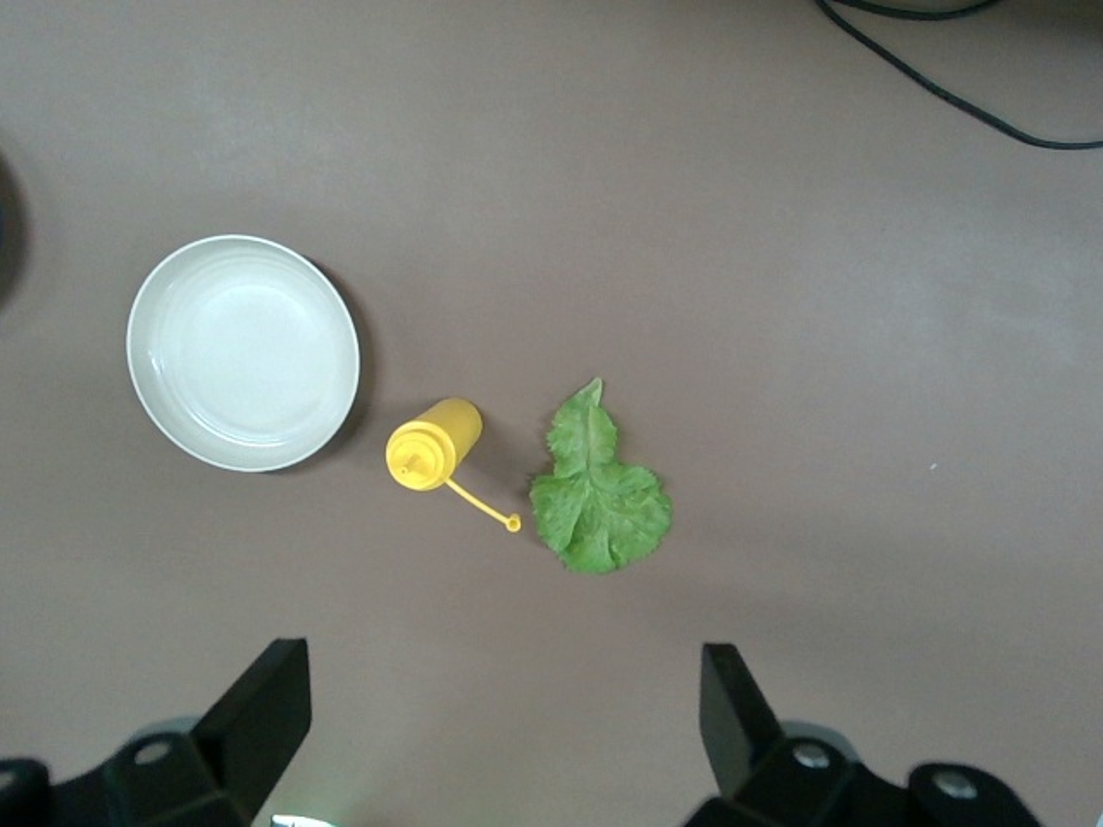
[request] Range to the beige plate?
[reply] 575 mm.
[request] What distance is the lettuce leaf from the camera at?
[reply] 575 mm.
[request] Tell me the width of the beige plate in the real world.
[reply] 201 mm.
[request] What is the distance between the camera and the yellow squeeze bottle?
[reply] 435 mm.
